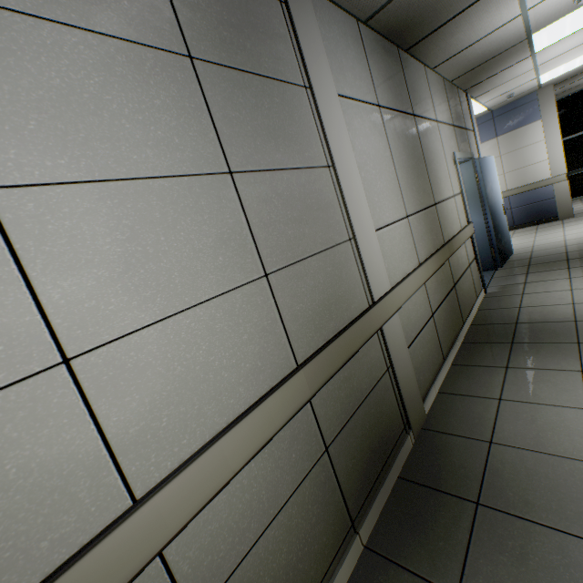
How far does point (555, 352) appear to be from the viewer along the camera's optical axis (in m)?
2.70

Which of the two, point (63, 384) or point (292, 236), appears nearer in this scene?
point (63, 384)

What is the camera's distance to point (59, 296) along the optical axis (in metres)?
0.82

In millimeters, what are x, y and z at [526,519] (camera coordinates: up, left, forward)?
(-1183, -1220, 1511)

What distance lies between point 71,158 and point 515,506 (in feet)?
8.39

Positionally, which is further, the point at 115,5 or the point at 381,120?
the point at 381,120

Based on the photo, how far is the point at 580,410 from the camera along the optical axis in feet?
6.64

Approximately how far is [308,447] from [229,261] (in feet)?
3.25

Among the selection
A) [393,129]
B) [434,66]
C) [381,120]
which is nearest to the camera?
[381,120]

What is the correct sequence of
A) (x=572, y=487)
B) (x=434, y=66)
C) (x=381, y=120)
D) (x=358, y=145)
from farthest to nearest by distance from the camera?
(x=434, y=66)
(x=381, y=120)
(x=358, y=145)
(x=572, y=487)

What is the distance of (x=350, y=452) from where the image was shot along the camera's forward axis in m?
1.69

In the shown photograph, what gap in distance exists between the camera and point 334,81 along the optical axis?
208cm

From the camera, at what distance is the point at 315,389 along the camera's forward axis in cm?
147

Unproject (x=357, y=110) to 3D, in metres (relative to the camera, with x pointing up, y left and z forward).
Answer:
(1.41, -0.52, 2.28)

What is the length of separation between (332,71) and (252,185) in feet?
4.38

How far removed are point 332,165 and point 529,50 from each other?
5106mm

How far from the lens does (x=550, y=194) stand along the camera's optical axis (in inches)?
302

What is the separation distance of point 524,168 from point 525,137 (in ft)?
2.51

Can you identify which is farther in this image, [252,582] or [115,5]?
[252,582]

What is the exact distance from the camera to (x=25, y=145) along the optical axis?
81 cm

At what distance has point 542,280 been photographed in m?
4.36

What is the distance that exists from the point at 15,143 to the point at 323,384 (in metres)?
1.47

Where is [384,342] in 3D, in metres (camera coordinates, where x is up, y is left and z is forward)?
(-0.37, -0.68, 2.11)
